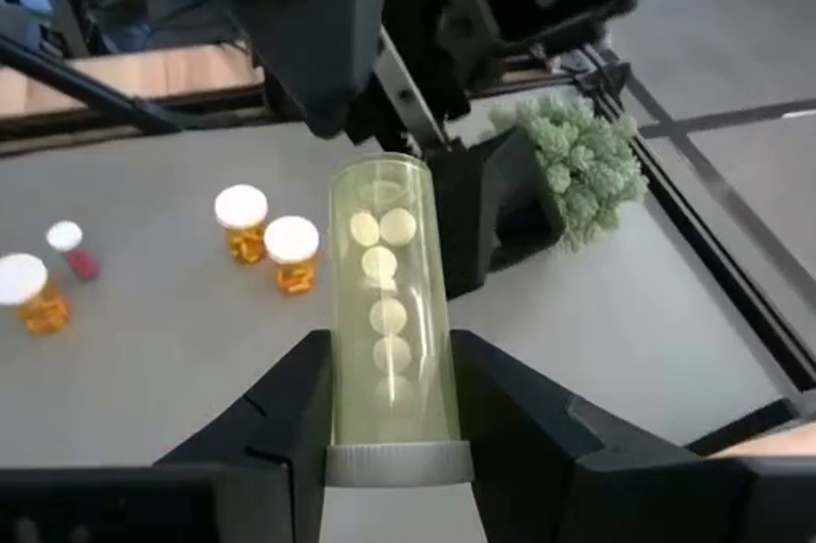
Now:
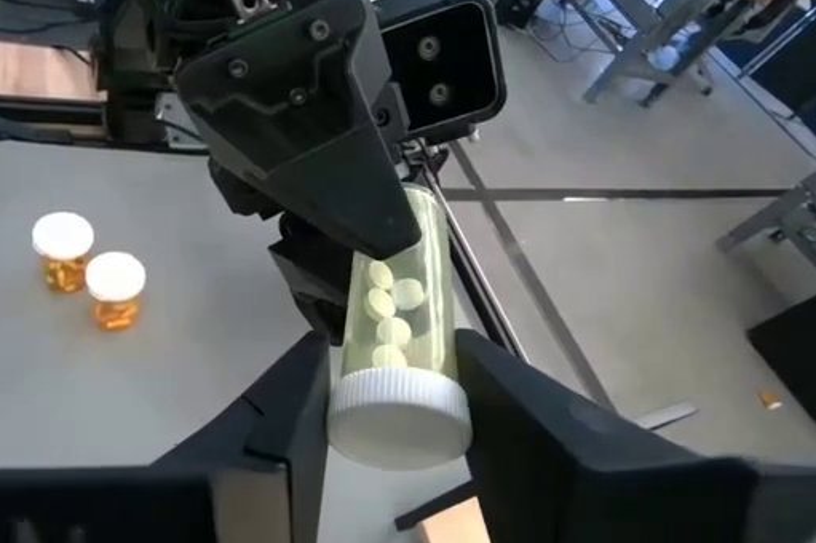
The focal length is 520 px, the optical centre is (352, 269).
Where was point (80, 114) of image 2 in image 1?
[244, 98]
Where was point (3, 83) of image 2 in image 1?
[178, 84]
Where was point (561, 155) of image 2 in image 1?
[773, 65]
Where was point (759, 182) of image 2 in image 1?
out of view
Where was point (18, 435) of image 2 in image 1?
[224, 393]
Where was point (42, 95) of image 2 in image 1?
[210, 87]
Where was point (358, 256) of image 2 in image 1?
moved
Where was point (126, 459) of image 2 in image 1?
hidden
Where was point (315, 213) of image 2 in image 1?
moved
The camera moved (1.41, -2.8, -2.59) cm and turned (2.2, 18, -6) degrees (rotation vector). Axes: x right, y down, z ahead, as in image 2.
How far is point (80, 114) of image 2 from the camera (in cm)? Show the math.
In image 1: (244, 98)
Lens distortion: small
Corrected for the turn = (244, 98) rotated by (-2.2, -18, 6) degrees = (79, 80)
Parallax in y = 80 - 114 = -34 px
Pixels from centre = 80 - 269 = -189 px
Depth = (focal length * move down - pixels from centre * move ahead) / parallax = (520 * (-2.8) - (-189) * (-2.59)) / (-34) = (-1456 - 489.51) / (-34) = -1945.51 / (-34) = 57.2 cm
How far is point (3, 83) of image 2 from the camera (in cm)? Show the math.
In image 1: (178, 84)
Lens distortion: small
Corrected for the turn = (178, 84) rotated by (-2.2, -18, 6) degrees = (-3, 48)
Parallax in y = 48 - 83 = -35 px
Pixels from centre = 48 - 269 = -221 px
Depth = (focal length * move down - pixels from centre * move ahead) / parallax = (520 * (-2.8) - (-221) * (-2.59)) / (-35) = (-1456 - 572.39) / (-35) = -2028.39 / (-35) = 58.0 cm
